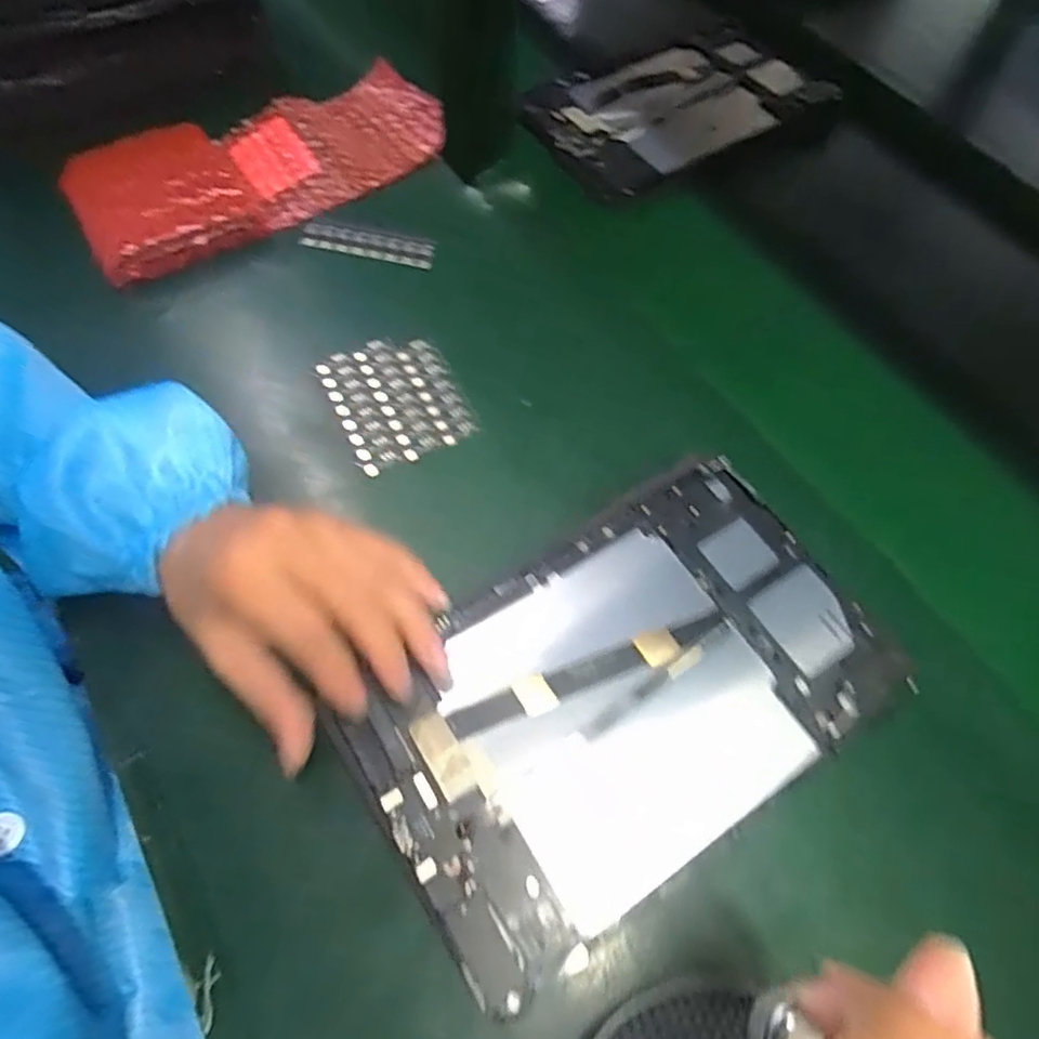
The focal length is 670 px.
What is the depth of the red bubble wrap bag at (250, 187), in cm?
50.4
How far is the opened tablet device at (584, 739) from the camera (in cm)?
30.7
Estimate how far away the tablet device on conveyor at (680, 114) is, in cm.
55.2
